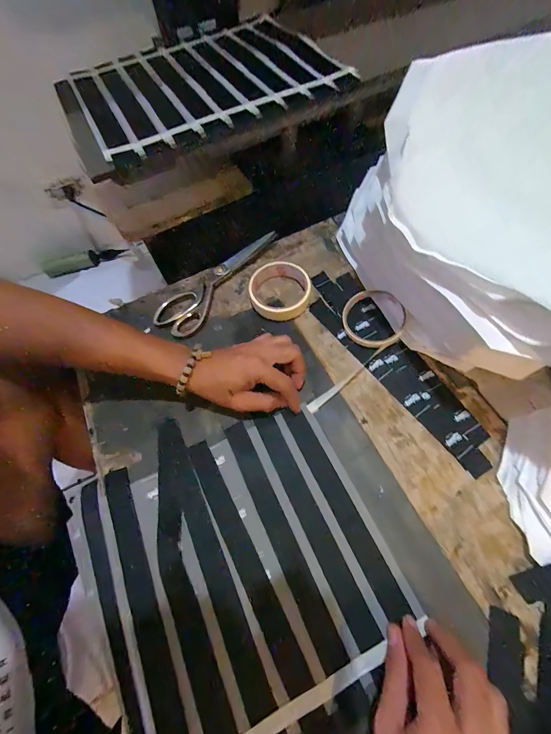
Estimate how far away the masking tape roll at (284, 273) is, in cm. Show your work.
Edge pixels: (248, 292), (312, 292)
Actual size parallel to the image plane ≈ 9.4 cm
Size in the image = 312 - 248 = 64 px
Focal length ≈ 300 px
Depth = focal length × actual size / size in the image = 300 × 9.4 / 64 = 44.1 cm
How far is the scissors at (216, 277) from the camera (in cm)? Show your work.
Edge pixels: (153, 322), (277, 238)
Actual size parallel to the image plane ≈ 22.8 cm
Size in the image = √((277 - 153)² + (322 - 238)²) = 150 px
Depth = focal length × actual size / size in the image = 300 × 22.8 / 150 = 45.6 cm
